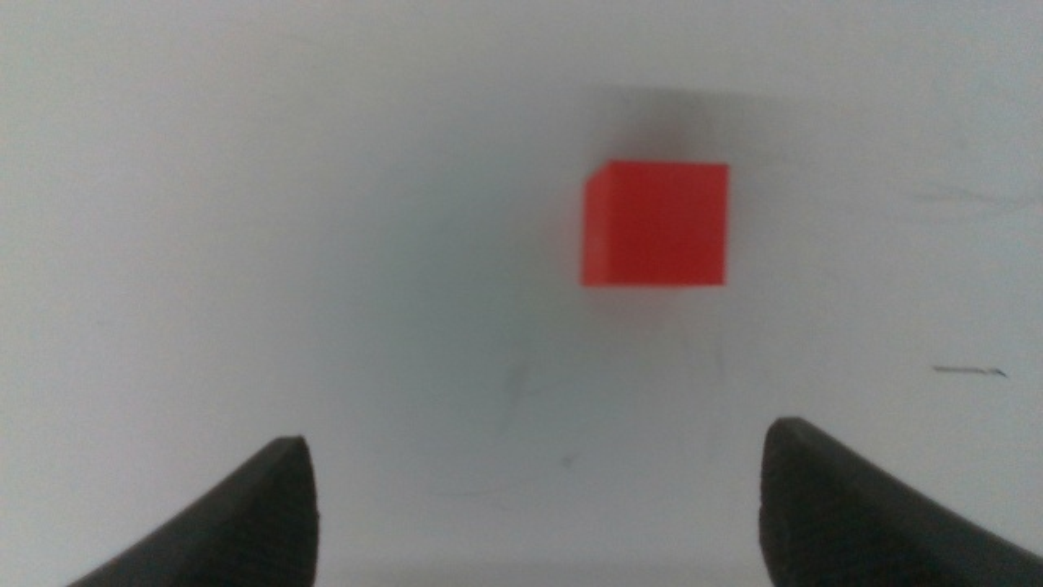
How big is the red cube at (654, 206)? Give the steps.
True size ≈ 4.6 cm
Opposite edges: (653, 286), (656, 162)
Apparent size = √((656 − 653)² + (286 − 162)²) = 124 px
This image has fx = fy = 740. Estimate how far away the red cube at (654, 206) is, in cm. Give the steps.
Distance from the camera = focal length × true size ÷ apparent size = 740 × 4.6 ÷ 124 = 27.5 cm
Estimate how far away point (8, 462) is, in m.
0.302
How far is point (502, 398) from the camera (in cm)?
32.1
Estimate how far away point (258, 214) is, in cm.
31.1
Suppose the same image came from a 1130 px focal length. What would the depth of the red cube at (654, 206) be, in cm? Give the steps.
Distance from the camera = focal length × true size ÷ apparent size = 1130 × 4.6 ÷ 124 = 41.9 cm
